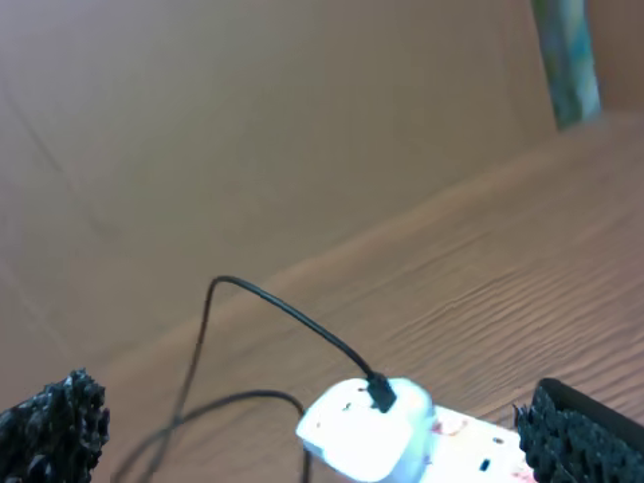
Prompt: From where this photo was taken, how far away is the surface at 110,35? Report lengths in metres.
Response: 0.513 m

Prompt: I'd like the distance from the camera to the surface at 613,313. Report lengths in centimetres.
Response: 32.0 cm

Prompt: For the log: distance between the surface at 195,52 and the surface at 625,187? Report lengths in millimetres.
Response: 510 mm

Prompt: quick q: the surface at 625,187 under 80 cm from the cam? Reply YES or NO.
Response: YES

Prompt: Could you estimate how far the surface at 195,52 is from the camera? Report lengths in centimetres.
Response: 53.2 cm

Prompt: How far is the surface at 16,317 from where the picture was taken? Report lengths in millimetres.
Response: 588 mm

